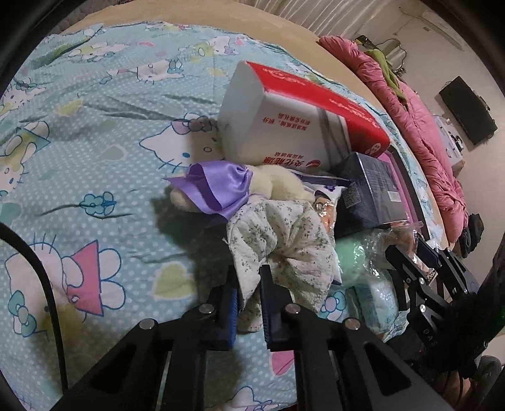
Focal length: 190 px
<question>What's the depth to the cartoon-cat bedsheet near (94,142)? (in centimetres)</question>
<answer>Approximately 12.2 centimetres</answer>
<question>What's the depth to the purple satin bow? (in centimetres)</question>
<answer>Approximately 10.6 centimetres</answer>
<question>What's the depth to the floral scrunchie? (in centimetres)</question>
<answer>Approximately 12.1 centimetres</answer>
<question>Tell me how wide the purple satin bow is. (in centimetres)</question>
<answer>Approximately 3.7 centimetres</answer>
